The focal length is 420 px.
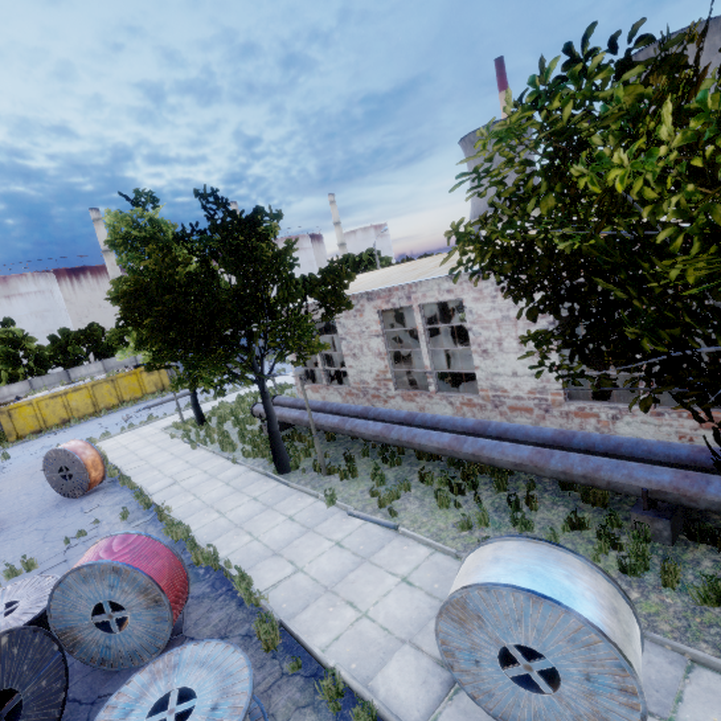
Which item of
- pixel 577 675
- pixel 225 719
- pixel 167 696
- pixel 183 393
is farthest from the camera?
pixel 183 393

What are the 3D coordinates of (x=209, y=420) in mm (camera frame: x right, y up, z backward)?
(-8162, -3246, -22266)

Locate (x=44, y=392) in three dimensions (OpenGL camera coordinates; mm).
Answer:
(-24662, -2532, -31529)

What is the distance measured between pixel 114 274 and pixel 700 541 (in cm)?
7488

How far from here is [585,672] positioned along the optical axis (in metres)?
4.31

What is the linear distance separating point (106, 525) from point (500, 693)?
1225cm

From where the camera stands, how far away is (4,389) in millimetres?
33882

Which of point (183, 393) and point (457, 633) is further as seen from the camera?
point (183, 393)

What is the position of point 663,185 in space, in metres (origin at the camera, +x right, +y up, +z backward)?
(2.23, 1.28, -3.29)

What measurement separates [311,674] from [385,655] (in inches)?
45.1

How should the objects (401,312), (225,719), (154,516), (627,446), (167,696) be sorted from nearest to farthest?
(225,719)
(167,696)
(627,446)
(154,516)
(401,312)

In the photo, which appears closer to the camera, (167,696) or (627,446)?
(167,696)

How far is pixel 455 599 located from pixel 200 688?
11.7ft

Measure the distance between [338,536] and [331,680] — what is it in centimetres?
385

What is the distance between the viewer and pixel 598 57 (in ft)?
12.1

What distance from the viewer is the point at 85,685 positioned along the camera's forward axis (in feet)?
22.3

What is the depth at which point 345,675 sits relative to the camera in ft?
19.5

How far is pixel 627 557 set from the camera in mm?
7334

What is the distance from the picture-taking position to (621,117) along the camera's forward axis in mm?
3223

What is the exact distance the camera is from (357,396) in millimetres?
17997

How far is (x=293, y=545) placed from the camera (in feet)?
31.4

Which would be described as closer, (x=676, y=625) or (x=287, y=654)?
(x=676, y=625)

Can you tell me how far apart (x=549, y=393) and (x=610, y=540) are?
4777mm
